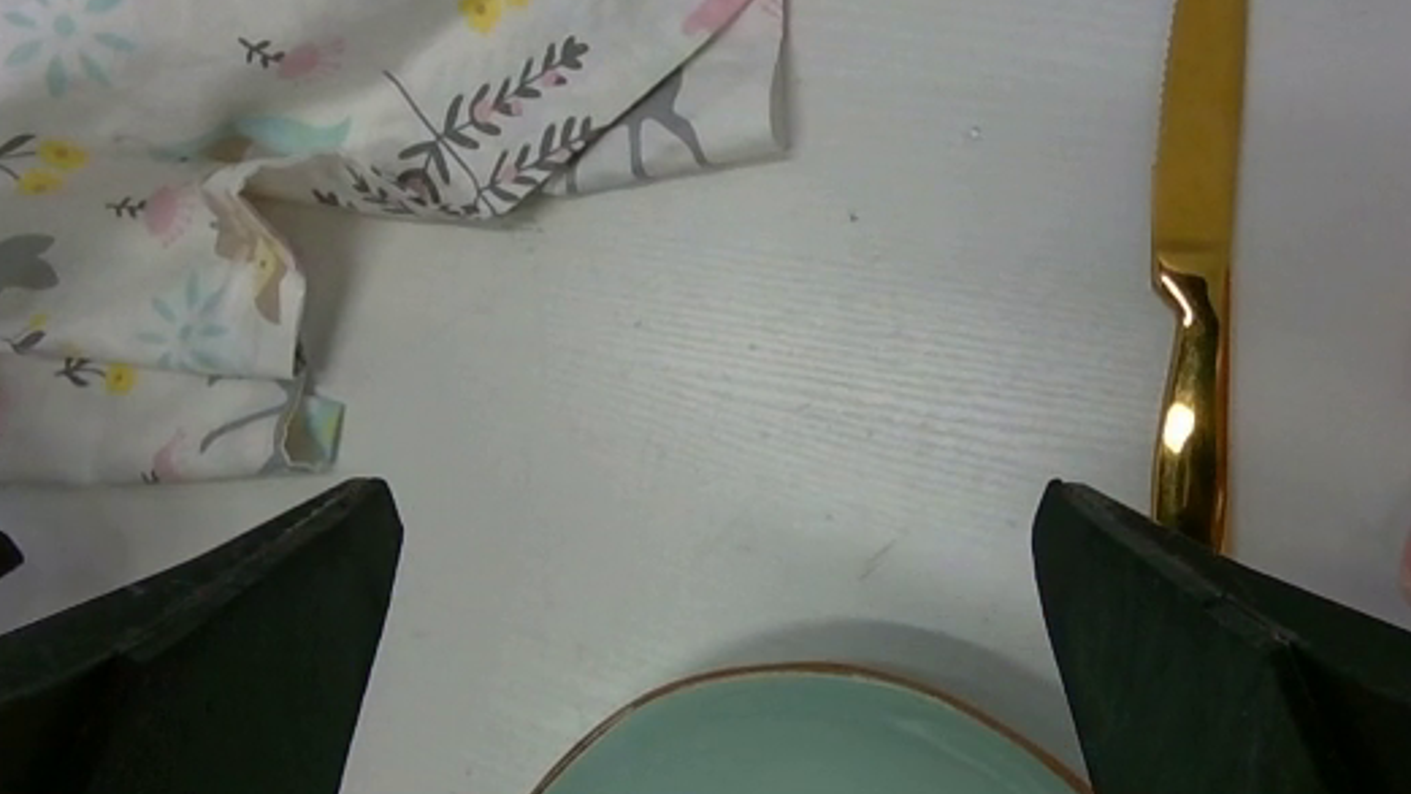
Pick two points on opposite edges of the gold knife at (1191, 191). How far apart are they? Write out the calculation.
Actual span ≈ 2.0 cm
Edge pixels: (1151, 190), (1235, 193)
Apparent span = sqrt((1235 - 1151)^2 + (193 - 190)^2) = 84 px
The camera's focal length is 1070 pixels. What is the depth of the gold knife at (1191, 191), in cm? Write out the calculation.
Distance from the camera = focal length * actual span / apparent span = 1070 * 2.0 / 84 = 25.5 cm
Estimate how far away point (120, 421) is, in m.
0.377
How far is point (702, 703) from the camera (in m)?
0.275
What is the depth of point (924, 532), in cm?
28.0
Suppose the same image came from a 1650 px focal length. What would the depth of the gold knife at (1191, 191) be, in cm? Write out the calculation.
Distance from the camera = focal length * actual span / apparent span = 1650 * 2.0 / 84 = 39.3 cm
